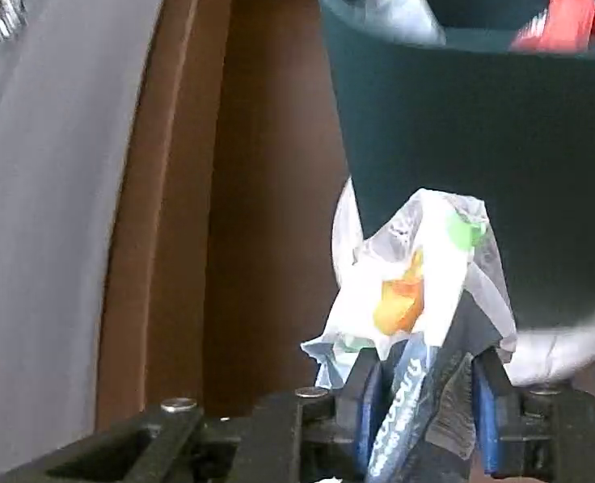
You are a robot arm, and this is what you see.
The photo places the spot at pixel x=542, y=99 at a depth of 0.217 m.
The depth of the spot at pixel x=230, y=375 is 0.624 m.
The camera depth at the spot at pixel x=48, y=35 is 0.303 m.
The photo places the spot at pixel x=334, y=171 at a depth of 0.728 m.
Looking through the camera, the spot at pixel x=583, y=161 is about 0.247 m away.
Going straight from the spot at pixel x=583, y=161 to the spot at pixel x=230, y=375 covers 0.461 m.
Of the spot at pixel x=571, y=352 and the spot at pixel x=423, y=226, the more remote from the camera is the spot at pixel x=571, y=352.
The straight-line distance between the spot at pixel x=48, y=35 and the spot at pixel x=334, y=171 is 0.465 m.
